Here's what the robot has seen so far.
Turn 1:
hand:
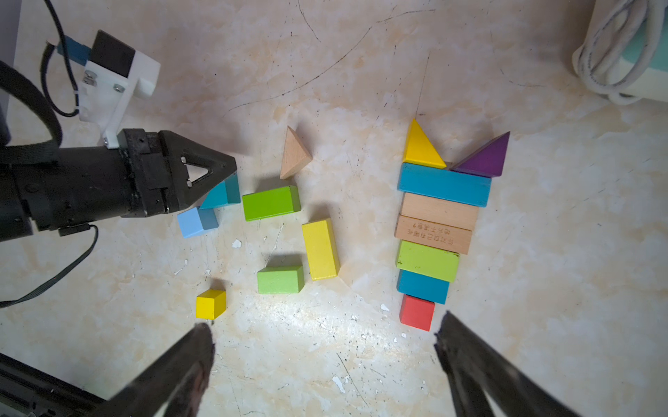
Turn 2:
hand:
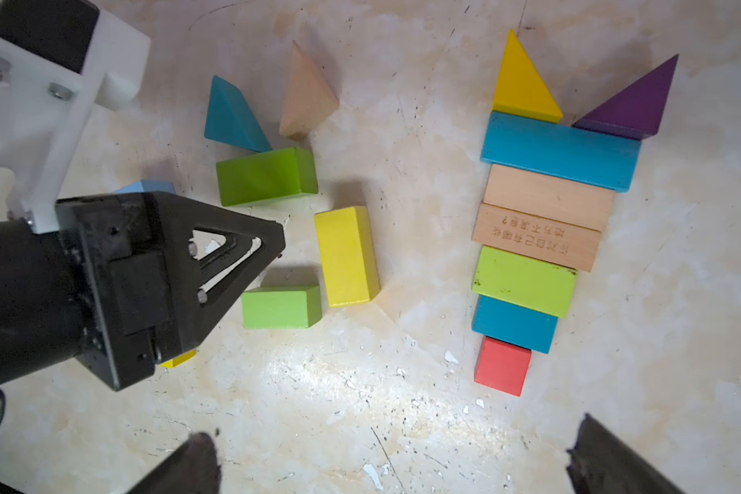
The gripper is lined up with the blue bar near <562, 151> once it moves 10cm right and 3cm up.
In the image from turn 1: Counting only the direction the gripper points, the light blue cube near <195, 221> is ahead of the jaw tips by 18cm.
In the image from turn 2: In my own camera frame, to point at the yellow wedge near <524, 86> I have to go up.
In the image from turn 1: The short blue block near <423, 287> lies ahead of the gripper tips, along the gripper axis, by 13cm.
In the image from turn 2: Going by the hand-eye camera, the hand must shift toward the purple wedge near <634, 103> up.
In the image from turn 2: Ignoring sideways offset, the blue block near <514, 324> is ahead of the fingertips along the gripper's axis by 13cm.
